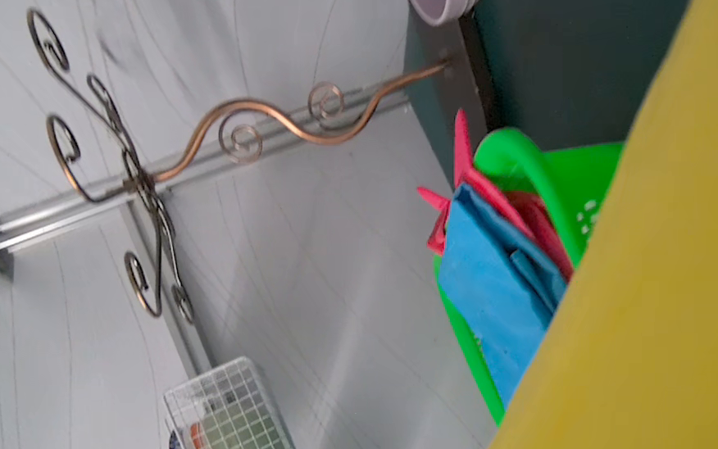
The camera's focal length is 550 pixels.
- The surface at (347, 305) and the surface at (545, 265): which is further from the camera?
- Out of the surface at (347, 305) and the surface at (545, 265), the one further from the camera is the surface at (347, 305).
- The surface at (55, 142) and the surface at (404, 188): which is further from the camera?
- Out of the surface at (55, 142) and the surface at (404, 188), the one further from the camera is the surface at (404, 188).
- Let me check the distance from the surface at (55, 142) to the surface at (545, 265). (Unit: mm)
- Straight-line distance, the surface at (55, 142) to the surface at (545, 265): 558 millimetres.
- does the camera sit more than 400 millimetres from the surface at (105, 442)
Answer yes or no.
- Yes
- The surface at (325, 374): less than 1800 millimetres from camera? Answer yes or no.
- Yes
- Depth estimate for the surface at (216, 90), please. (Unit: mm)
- Looking through the camera, the surface at (216, 90) is about 744 millimetres away.
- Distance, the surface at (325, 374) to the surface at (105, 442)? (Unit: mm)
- Taking depth into account, the surface at (325, 374) and the surface at (105, 442) are 272 millimetres apart.
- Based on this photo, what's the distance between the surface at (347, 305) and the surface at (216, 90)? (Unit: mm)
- Measured in 3D, the distance from the surface at (347, 305) to the surface at (216, 90) is 296 millimetres.
